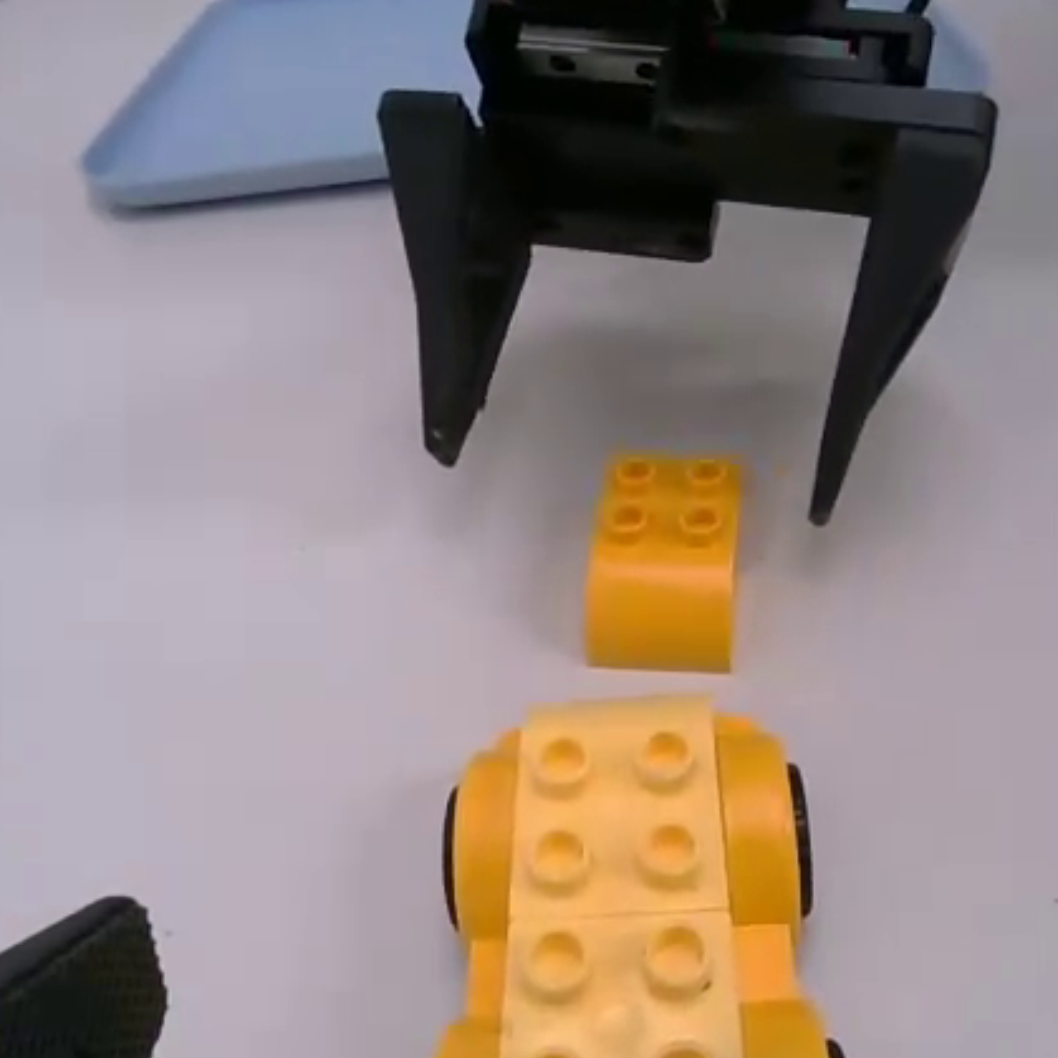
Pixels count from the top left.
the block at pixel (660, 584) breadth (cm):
3.2
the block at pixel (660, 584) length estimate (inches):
2.0
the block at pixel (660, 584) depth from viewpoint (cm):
21.1
